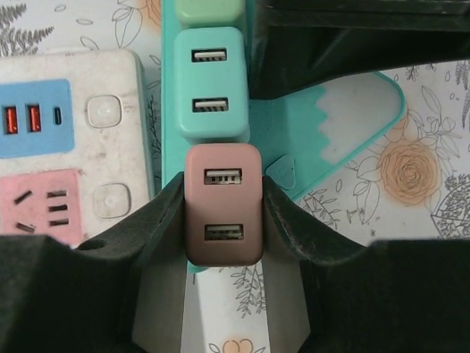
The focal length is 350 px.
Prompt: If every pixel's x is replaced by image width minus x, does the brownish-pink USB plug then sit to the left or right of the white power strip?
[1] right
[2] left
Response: 2

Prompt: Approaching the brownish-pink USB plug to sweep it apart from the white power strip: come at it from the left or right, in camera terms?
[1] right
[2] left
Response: 2

